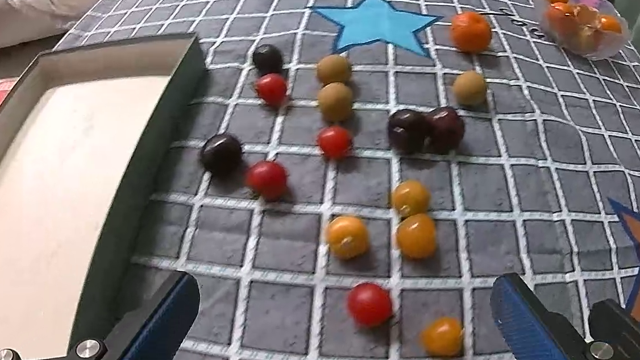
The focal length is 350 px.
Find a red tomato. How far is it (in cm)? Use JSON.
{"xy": [369, 304], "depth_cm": 15.4}
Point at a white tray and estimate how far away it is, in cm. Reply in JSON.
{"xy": [98, 101], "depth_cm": 25.0}
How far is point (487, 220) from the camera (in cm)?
19.9
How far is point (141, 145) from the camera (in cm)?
18.5
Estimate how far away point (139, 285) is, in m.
0.17
